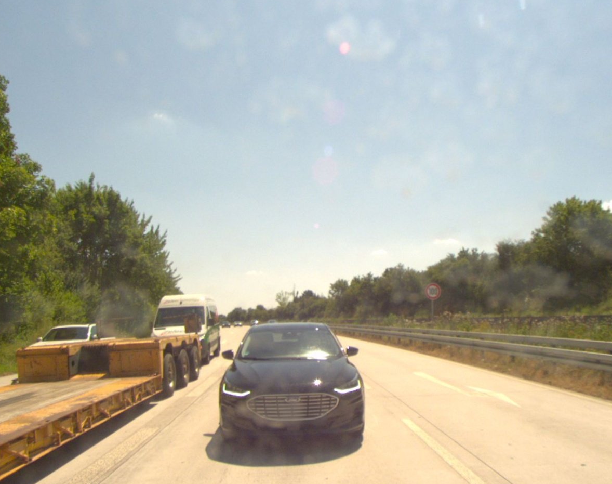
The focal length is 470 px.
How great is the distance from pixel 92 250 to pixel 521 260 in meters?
36.9

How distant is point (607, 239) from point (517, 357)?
29797 mm

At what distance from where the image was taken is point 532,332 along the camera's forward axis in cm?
1336

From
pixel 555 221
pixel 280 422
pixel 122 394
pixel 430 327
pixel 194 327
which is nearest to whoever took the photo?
pixel 280 422

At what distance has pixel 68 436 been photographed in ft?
16.6

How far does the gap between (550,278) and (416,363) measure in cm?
3349

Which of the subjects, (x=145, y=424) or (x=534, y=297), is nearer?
(x=145, y=424)

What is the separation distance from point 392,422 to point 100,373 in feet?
19.0

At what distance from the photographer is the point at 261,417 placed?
5109 millimetres

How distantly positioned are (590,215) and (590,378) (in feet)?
104

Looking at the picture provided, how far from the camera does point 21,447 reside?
4.21m

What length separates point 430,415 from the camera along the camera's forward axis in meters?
7.37

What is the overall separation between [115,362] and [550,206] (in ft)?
134

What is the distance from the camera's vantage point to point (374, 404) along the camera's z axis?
327 inches

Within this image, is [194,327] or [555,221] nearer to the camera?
[194,327]

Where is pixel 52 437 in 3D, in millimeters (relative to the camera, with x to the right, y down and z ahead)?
(-2710, 2076, 4744)

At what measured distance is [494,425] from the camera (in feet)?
21.6

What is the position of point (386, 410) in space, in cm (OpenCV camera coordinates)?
(141, 293, 786)

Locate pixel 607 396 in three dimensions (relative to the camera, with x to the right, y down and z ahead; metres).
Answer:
(5.33, 2.74, 8.07)

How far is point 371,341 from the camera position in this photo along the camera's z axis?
2767cm

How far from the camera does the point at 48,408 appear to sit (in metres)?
6.17

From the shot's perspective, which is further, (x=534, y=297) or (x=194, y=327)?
(x=534, y=297)

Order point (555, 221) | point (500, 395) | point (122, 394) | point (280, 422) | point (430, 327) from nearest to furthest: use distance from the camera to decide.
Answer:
point (280, 422)
point (122, 394)
point (500, 395)
point (430, 327)
point (555, 221)
